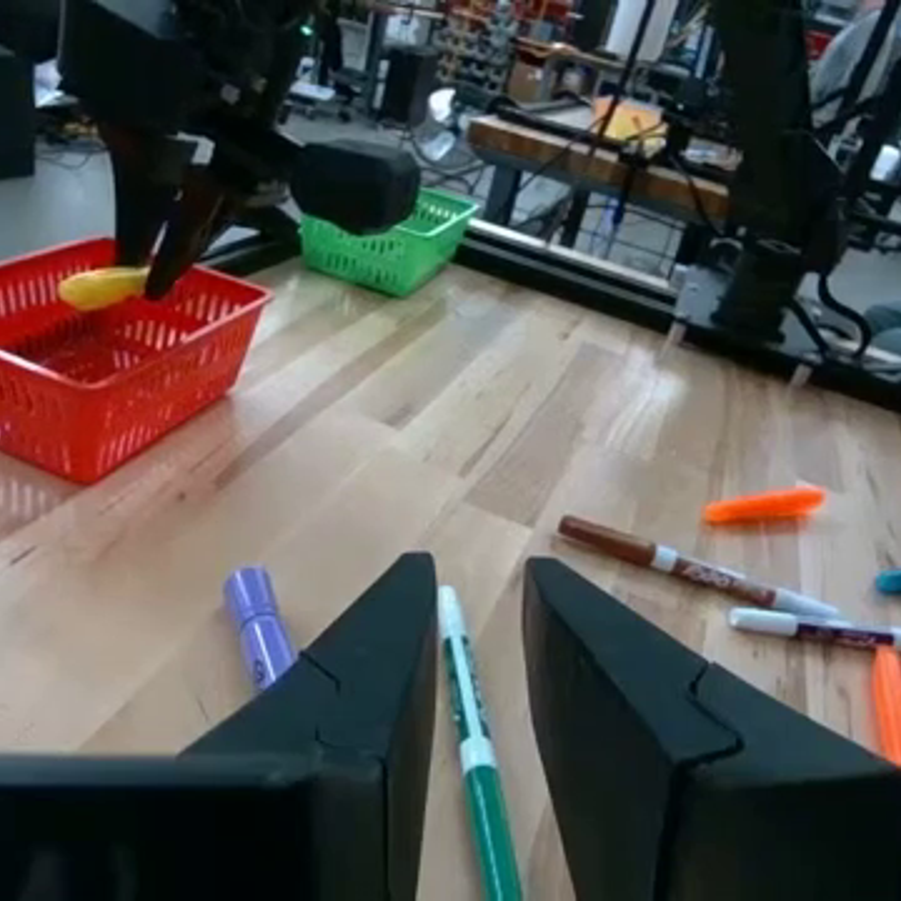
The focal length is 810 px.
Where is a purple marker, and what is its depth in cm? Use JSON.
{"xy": [261, 624], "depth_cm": 28.2}
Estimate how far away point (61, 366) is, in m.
0.426
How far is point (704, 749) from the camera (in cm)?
6.0
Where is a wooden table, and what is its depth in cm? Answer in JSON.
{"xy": [441, 429], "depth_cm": 47.5}
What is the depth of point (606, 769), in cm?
7.5
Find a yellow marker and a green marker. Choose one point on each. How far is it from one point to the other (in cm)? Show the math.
Yellow marker: pixel (106, 286), depth ≈ 37.0 cm
Green marker: pixel (474, 749), depth ≈ 26.2 cm
Gap in the image plane ≈ 23.7 cm
Depth gap = 37.0 - 26.2 = 10.8 cm
Total distance = √(gap in the image plane² + depth gap²) = √(23.7² + 10.8²) = 26.0 cm
